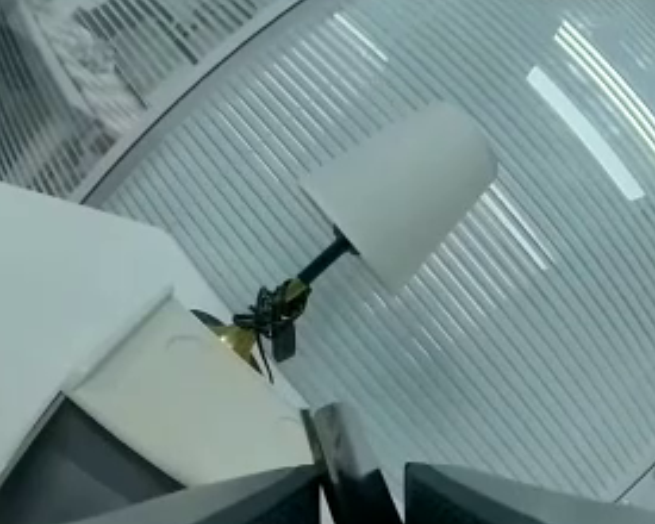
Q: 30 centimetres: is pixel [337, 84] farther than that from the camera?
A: Yes.
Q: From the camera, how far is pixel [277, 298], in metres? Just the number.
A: 0.382
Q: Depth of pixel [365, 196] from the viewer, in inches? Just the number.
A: 12.4
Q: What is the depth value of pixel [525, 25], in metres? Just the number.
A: 0.553
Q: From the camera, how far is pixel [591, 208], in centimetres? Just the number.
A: 51.4
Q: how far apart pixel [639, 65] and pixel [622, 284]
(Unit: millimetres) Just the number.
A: 447
